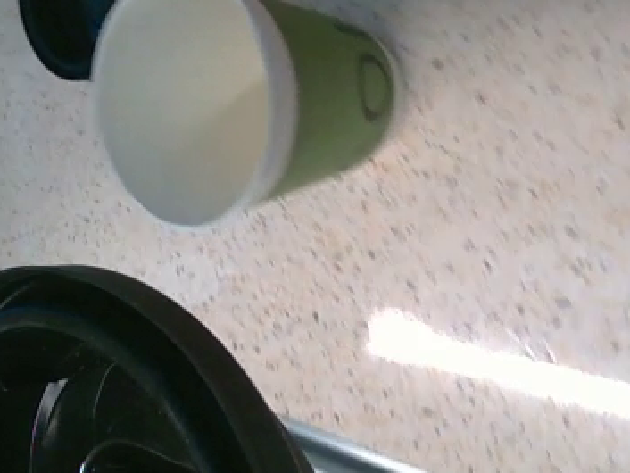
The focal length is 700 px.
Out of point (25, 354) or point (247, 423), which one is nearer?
point (247, 423)

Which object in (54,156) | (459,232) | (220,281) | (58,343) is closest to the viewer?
(58,343)

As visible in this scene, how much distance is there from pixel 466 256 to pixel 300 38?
12.3cm

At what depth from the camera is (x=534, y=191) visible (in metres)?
0.285

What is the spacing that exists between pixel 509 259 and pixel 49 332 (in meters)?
0.231

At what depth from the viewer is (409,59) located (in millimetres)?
306

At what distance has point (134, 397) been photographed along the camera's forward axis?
113 mm

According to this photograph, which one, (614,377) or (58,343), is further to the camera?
(614,377)

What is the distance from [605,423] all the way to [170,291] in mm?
250

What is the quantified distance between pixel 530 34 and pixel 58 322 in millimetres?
236

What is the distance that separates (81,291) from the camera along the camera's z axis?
0.089 metres

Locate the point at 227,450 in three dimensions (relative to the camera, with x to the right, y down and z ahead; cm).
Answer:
(-1.0, 2.3, 7.4)

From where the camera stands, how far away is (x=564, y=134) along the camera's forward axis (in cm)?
27.4

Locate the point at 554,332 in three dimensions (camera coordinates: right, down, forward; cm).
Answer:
(9.7, 4.0, 28.9)

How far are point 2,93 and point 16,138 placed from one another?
0.033m

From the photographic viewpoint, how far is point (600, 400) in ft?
0.929

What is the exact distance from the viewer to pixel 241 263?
1.257 feet

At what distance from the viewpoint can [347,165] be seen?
0.285 m

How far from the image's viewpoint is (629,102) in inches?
10.22

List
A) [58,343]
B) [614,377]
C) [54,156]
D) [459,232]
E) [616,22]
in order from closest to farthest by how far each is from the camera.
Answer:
[58,343], [616,22], [614,377], [459,232], [54,156]

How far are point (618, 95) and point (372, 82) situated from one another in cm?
9.0

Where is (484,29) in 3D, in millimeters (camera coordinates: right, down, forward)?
(67, -82, 285)

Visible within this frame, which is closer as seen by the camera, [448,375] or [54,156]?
[448,375]
